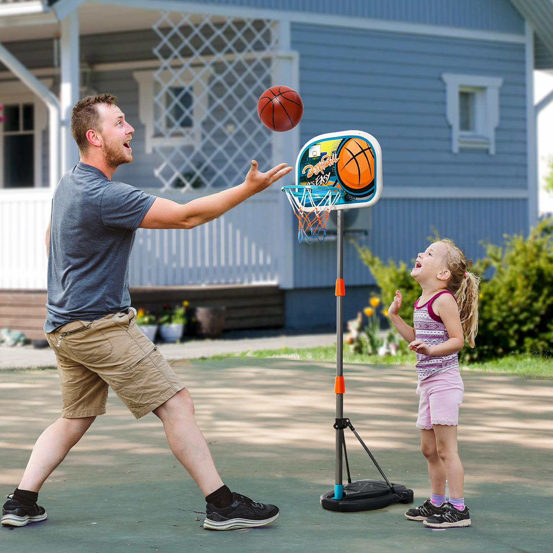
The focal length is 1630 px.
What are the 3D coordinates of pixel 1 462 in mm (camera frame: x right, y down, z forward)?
(-1601, 1086, 9504)

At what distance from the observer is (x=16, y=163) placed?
28554mm

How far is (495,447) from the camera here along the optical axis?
402 inches

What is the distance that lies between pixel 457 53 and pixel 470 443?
17573 millimetres

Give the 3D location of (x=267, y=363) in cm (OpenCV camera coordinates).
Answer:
(-9, 91, 1700)

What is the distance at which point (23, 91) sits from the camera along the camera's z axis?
27.7 meters

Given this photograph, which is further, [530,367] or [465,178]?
[465,178]

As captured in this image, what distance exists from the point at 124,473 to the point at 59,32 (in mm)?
15129

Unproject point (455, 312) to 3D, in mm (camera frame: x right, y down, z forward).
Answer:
(814, 162, 7413)

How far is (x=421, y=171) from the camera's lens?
26670 millimetres

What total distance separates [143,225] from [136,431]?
4251 mm

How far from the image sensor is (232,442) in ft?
34.6

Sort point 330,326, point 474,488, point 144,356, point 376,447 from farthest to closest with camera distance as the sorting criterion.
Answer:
point 330,326
point 376,447
point 474,488
point 144,356

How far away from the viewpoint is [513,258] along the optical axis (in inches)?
680

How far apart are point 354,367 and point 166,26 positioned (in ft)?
32.5

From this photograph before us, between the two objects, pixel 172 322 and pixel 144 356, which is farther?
pixel 172 322

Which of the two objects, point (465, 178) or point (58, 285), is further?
point (465, 178)

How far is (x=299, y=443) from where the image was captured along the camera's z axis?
412 inches

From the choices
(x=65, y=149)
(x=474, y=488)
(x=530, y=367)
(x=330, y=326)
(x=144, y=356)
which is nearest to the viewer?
(x=144, y=356)

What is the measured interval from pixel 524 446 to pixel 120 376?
12.6ft

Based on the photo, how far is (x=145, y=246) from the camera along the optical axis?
21.5 meters

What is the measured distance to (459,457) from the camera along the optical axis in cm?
972

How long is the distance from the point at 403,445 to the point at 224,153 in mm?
12947
